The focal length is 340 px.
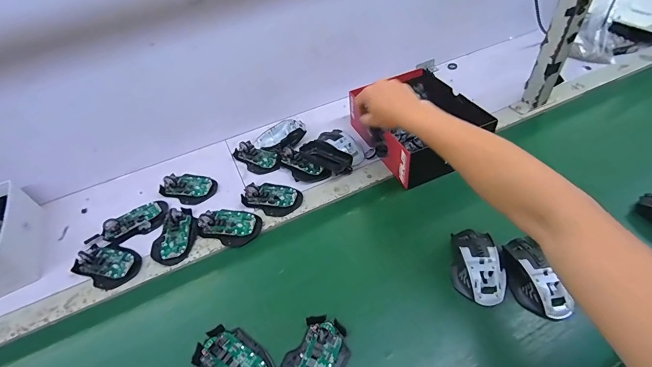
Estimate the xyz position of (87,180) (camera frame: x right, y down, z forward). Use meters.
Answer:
(-0.495, -0.007, 0.696)

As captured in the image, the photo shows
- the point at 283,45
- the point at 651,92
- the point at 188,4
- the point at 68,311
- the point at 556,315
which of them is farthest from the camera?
the point at 651,92

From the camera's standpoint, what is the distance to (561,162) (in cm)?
67.4

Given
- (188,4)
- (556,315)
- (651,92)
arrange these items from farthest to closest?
(651,92), (188,4), (556,315)

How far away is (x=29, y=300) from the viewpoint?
0.54 metres

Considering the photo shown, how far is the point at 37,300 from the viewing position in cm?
53.7

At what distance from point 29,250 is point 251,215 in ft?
1.26

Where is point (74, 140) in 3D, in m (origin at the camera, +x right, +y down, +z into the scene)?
(-0.492, -0.084, 0.657)

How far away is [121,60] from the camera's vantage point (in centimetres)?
69.2

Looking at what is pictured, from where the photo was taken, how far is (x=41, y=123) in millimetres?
619

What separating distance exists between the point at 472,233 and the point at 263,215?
0.36 m

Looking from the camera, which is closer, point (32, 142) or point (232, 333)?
point (232, 333)

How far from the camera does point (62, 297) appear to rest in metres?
0.54

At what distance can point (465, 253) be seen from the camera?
48.9 cm

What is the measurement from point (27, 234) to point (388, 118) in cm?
66.3

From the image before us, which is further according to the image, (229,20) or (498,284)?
(229,20)

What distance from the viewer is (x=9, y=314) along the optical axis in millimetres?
527

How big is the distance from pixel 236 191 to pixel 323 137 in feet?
0.70

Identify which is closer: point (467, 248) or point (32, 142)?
point (467, 248)

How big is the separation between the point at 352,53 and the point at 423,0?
23.5cm

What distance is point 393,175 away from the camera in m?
0.64

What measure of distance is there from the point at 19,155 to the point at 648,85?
1.75m

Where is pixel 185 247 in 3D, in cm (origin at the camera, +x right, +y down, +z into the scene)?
(-24.3, 11.1, 58.2)
